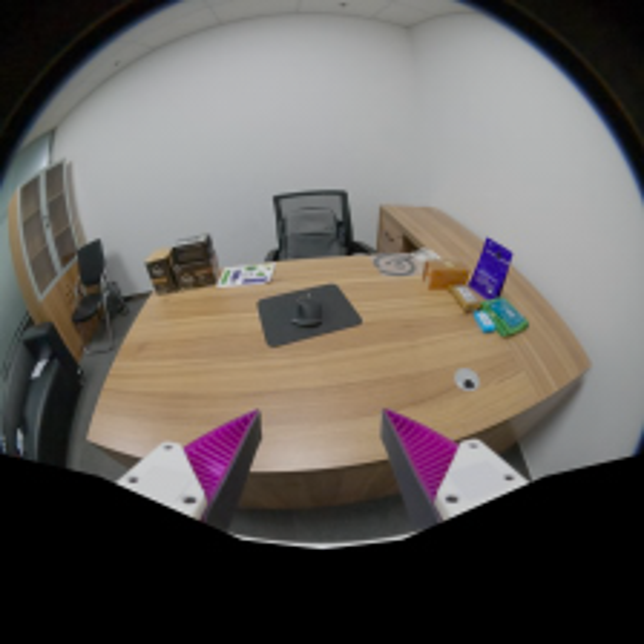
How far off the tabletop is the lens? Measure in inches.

Approximately 17.5 in

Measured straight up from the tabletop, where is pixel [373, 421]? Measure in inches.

Approximately 0.0 in

